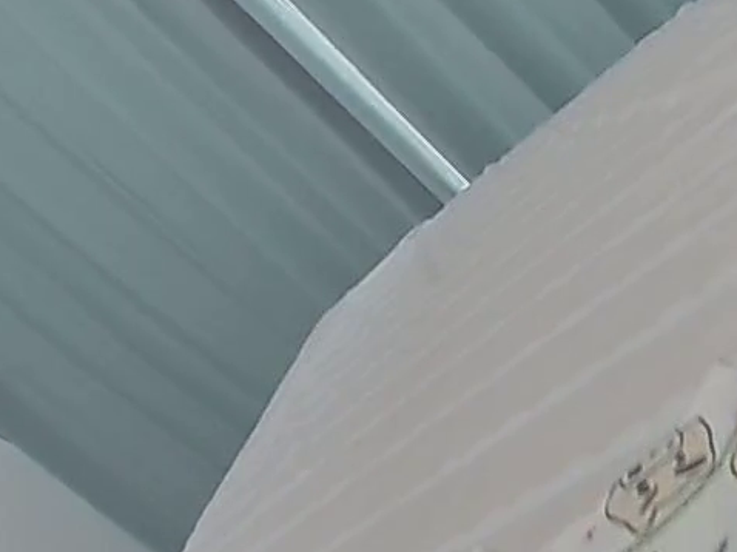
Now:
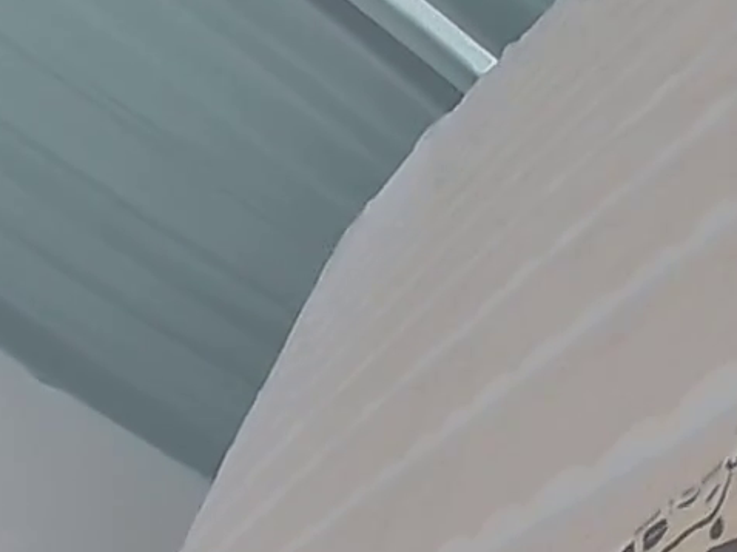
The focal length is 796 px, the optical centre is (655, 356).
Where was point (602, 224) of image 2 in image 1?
[596, 314]
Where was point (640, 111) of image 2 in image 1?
[622, 238]
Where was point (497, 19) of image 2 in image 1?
[472, 144]
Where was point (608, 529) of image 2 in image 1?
[608, 477]
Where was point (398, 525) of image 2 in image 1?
[442, 512]
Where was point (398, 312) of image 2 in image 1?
[409, 379]
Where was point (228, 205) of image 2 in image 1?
[204, 284]
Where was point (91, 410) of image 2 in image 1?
[41, 470]
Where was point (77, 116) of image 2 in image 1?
[70, 184]
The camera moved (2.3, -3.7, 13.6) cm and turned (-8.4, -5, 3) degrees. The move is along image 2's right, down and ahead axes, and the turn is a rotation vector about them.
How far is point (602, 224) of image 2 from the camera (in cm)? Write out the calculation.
Match in image 1: (596, 314)
Lens distortion: small
With the camera's turn undone = (596, 314) rotated by (8.4, 5, -3) degrees = (660, 197)
Shift in x = 660 − 602 = 58 px
Pixels from centre = 660 − 655 = 5 px
Depth = (focal length × move right − pixels from centre × move ahead) ÷ shift = (796 × 2.3 − 5 × 13.6) ÷ 58 = (1830.8 − 68) ÷ 58 = 1762.8 ÷ 58 = 30.4 cm
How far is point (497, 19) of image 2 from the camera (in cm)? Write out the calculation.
Match in image 1: (472, 144)
Lens distortion: too large to triangulate
Estimated depth ≈ 130.9 cm
